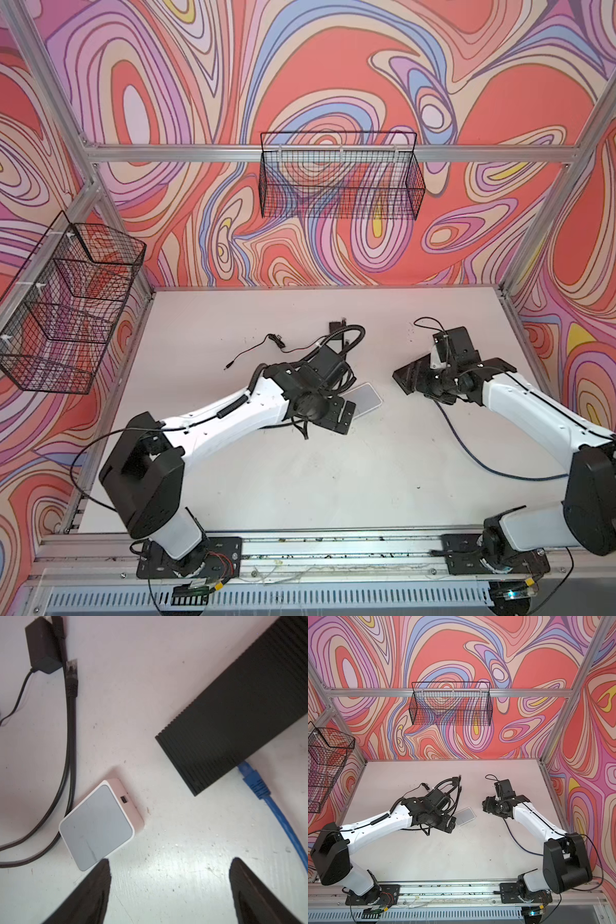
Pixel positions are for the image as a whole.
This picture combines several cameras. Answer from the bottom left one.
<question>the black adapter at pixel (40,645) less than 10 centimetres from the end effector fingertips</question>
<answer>no</answer>
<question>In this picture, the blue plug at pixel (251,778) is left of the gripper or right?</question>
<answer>right</answer>
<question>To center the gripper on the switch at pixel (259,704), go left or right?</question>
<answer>right</answer>
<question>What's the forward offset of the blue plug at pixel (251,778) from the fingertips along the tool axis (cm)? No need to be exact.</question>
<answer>~7 centimetres</answer>
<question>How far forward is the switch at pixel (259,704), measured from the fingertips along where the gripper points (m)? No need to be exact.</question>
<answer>~0.08 metres</answer>
